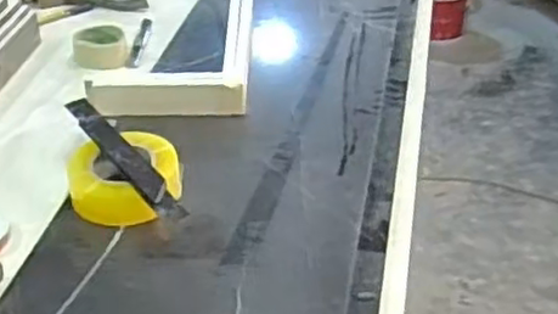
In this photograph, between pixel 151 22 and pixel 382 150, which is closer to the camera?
pixel 382 150

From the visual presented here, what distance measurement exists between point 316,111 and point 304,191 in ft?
0.594

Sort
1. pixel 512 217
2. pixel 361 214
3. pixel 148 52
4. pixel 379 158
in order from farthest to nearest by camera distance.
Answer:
pixel 512 217 → pixel 148 52 → pixel 379 158 → pixel 361 214

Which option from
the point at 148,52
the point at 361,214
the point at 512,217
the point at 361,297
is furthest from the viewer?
the point at 512,217

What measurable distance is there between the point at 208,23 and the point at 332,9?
0.222m

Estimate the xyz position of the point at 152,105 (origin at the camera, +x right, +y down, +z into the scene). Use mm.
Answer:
(-178, -73, 1107)

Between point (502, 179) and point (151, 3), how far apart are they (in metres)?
1.498

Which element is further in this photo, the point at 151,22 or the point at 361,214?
the point at 151,22

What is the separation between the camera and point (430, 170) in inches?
105.08

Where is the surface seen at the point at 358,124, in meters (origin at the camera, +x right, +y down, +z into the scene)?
(0.107, -0.044, 1.101)

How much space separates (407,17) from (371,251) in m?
0.613

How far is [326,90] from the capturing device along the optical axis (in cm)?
117.4

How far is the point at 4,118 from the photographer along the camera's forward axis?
113.5 cm

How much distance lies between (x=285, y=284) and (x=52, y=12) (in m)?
0.808

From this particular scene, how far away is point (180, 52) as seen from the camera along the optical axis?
1277mm

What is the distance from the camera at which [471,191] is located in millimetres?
2544

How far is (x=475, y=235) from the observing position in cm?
240.9

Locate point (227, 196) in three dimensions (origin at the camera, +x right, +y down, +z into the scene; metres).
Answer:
(-0.063, 0.048, 0.973)

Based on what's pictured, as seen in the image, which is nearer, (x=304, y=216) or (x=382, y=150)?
(x=304, y=216)

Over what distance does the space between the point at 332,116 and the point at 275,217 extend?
229 mm

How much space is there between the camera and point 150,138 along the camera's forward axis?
991 millimetres

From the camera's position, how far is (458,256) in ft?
7.772

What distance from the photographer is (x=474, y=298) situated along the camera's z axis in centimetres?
217.6
